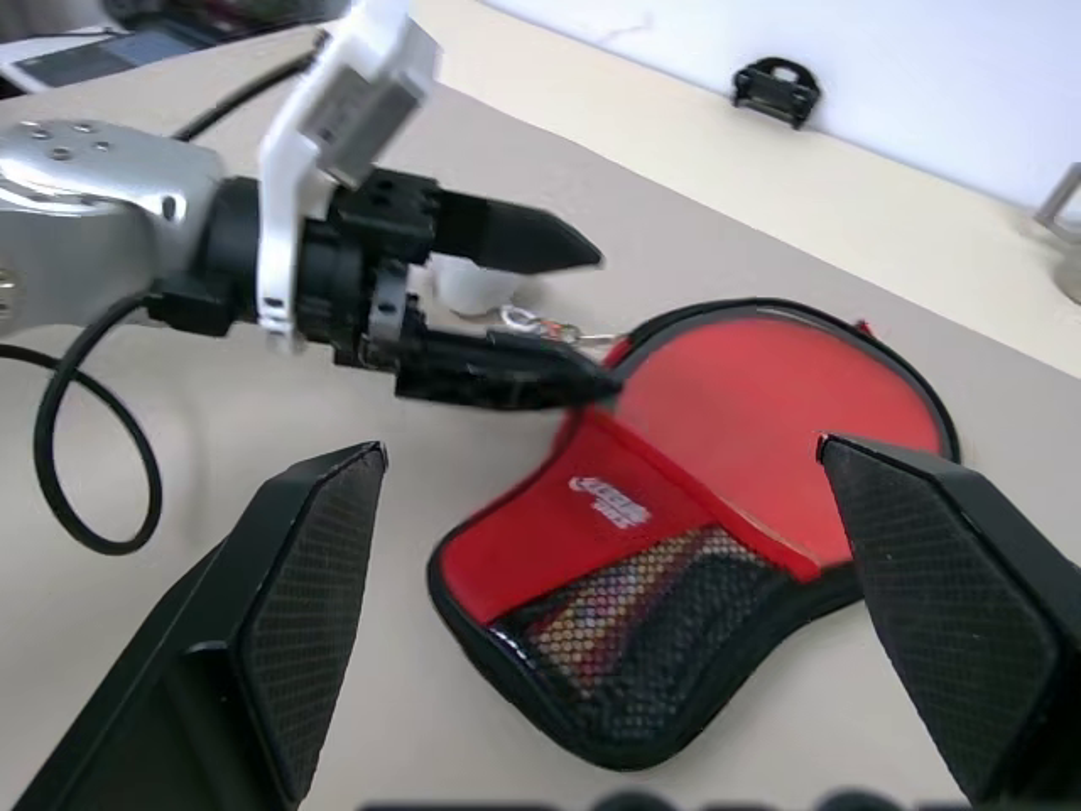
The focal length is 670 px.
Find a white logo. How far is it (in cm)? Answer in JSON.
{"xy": [615, 500], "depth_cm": 28.9}
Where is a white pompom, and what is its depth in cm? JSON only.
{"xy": [472, 284], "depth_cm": 38.3}
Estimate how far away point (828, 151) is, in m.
0.591
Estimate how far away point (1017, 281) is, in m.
0.468
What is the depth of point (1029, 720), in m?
0.061
